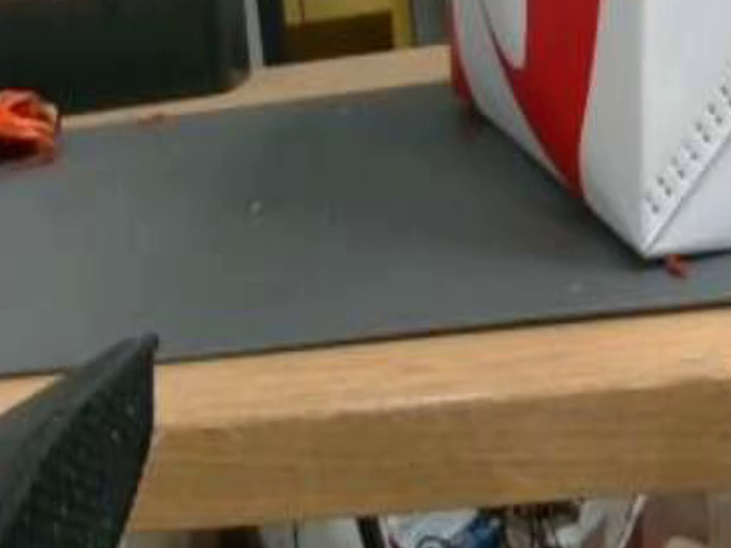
Is the spot at pixel x=536, y=162 or the spot at pixel x=324, y=86 the nearer one? Reply in plain English. The spot at pixel x=536, y=162 is nearer the lens.
depth of the spot at pixel x=606, y=374
Roughly is fine. Reply in plain English. About 7 inches.
The spot at pixel x=335, y=268 vs the spot at pixel x=721, y=514, which is nearer the lens? Reply in plain English. Pretty sure it's the spot at pixel x=335, y=268.
Work out how far the spot at pixel x=61, y=287 is from the camera's viewpoint. Roughly is fine. Reply in plain English. Close to 12 inches.
Find the distance between the spot at pixel x=190, y=327 and the camera. Roughly is fine. Reply in plain English. 10 inches, roughly.
